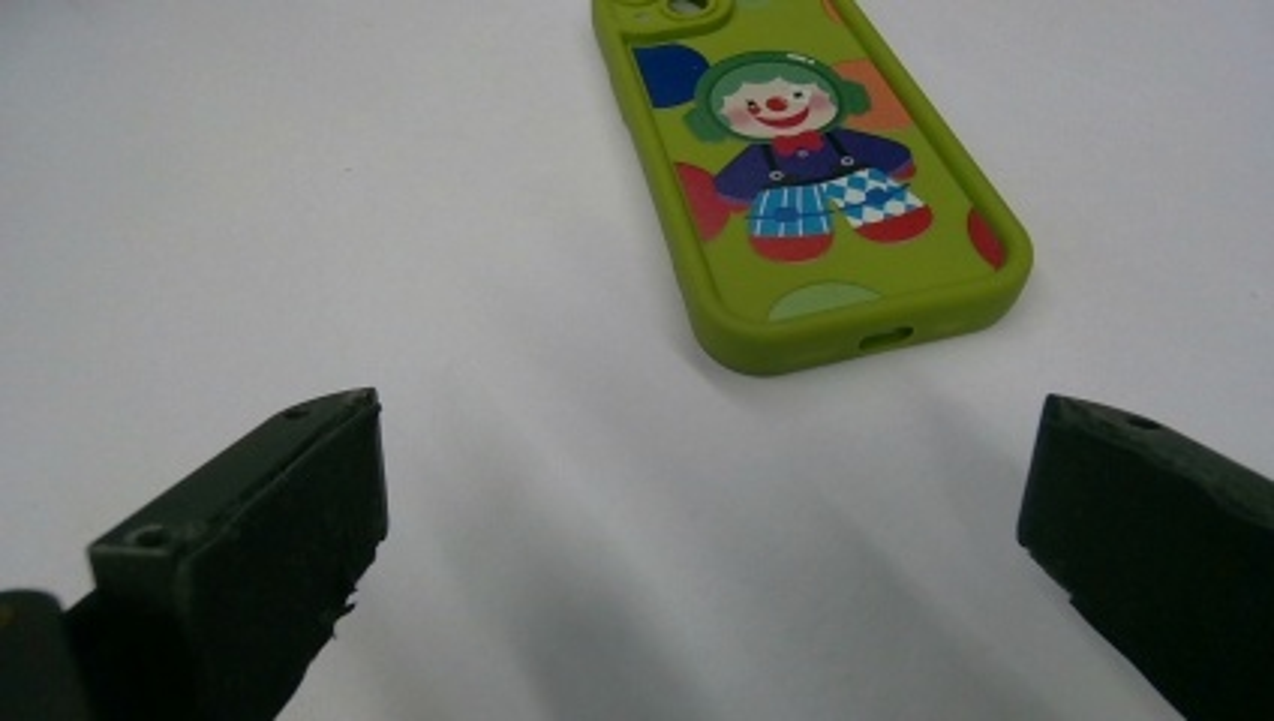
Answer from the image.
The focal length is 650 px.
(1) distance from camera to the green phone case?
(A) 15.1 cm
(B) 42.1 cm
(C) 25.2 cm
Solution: (A) 15.1 cm
